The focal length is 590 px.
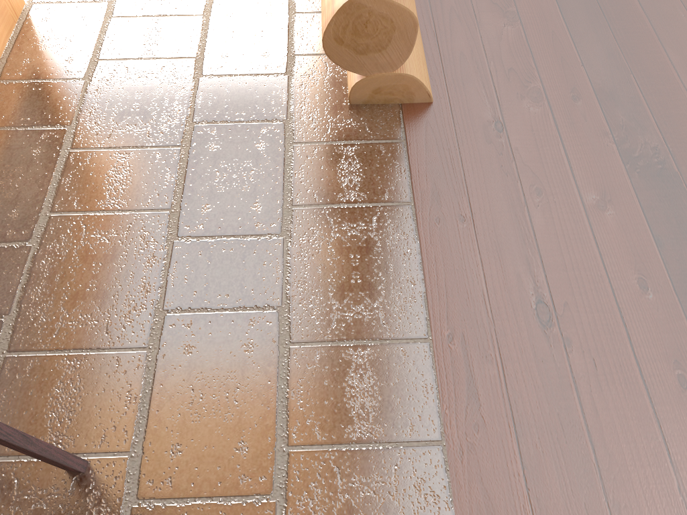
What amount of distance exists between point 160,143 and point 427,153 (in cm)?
98

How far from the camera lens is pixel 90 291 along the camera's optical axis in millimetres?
1838

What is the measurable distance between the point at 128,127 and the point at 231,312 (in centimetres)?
93

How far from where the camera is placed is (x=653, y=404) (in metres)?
1.63

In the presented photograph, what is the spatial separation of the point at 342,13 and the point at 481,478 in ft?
4.94

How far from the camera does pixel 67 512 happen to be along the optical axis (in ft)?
4.84

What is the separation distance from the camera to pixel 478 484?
1.51 m

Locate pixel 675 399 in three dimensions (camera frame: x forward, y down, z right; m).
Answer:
(1.63, 0.39, 0.91)

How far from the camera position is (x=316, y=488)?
1.50 m

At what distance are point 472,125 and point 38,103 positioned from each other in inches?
66.4

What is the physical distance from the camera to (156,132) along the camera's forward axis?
7.33 feet

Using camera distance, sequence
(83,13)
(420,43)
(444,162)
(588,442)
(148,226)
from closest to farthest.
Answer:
(588,442), (148,226), (444,162), (420,43), (83,13)

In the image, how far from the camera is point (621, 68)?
8.00 feet

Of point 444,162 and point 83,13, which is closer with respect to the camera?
point 444,162

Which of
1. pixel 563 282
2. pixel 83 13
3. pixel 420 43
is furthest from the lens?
pixel 83 13

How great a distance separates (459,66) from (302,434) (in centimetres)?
164

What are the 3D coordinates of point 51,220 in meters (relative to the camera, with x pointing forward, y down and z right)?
(2.00, -0.12, -0.98)

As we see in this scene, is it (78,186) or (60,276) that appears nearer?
(60,276)

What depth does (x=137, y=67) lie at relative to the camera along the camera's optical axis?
2.45 meters

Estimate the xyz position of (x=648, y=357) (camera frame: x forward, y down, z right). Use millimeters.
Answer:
(1706, 288, 874)

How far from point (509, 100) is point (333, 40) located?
0.74 m

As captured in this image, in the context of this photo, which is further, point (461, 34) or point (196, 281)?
point (461, 34)

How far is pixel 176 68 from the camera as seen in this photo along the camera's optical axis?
2444 mm
